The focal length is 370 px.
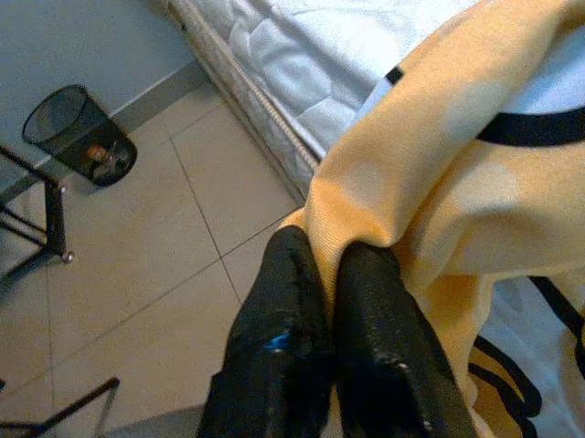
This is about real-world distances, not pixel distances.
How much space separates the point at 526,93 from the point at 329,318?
2.27 inches

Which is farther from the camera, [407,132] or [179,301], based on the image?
[179,301]

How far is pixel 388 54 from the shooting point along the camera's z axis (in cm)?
25.2

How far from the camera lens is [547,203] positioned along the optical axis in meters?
0.070

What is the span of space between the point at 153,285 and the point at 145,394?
0.270 m

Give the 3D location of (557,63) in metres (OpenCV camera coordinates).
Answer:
(0.050, -0.029, 0.069)

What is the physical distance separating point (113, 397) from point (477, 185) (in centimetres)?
103.4

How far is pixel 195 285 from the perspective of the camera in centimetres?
95.7

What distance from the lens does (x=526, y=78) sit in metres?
0.070

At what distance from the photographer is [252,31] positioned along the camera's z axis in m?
0.405

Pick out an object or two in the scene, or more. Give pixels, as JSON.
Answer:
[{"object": "black mesh bin", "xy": [78, 132]}, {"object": "tiled floor", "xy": [138, 275]}]

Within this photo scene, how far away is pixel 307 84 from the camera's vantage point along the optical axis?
1.075 feet

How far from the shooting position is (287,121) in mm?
394

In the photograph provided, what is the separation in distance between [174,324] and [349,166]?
0.935 m

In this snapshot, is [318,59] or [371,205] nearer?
[371,205]

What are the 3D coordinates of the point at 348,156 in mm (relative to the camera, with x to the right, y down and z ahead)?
(13, -13, 82)

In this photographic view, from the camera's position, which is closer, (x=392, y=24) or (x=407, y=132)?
(x=407, y=132)

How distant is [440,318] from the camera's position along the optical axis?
0.098 metres
